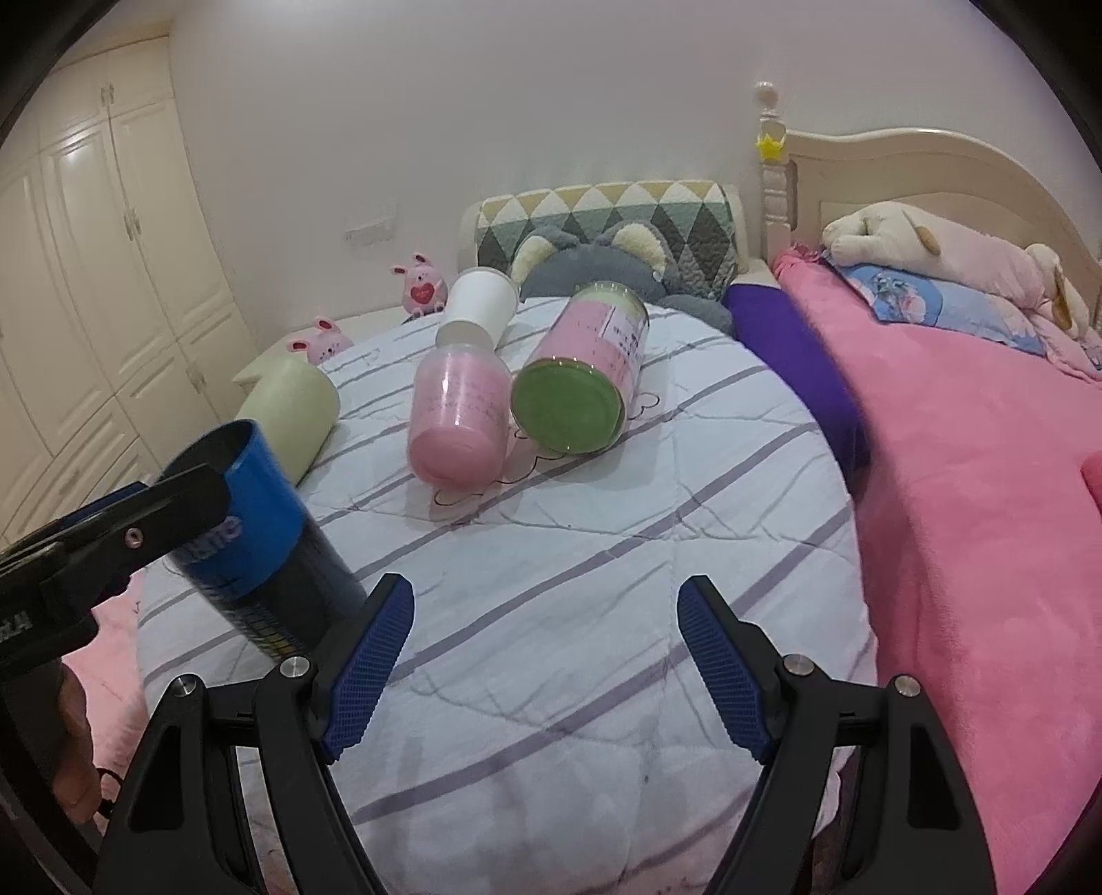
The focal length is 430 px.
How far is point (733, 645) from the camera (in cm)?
7.9
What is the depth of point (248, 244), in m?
1.299
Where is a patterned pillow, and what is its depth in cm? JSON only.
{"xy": [690, 213], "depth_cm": 82.7}
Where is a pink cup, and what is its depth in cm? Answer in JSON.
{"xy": [461, 386], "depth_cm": 22.6}
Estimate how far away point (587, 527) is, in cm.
20.6
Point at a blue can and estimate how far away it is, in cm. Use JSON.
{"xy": [269, 570], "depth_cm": 13.0}
